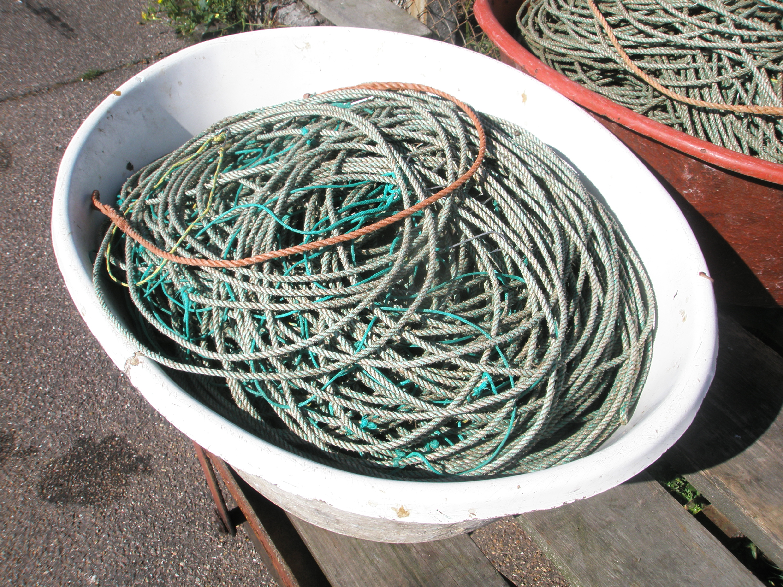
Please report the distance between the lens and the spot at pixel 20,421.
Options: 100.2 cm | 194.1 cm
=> 100.2 cm
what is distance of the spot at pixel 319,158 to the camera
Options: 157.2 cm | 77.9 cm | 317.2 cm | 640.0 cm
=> 77.9 cm
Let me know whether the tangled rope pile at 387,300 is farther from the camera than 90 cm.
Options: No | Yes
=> No
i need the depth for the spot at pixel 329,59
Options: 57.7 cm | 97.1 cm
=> 97.1 cm
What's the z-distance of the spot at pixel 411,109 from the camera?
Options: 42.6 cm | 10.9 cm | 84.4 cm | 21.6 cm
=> 84.4 cm
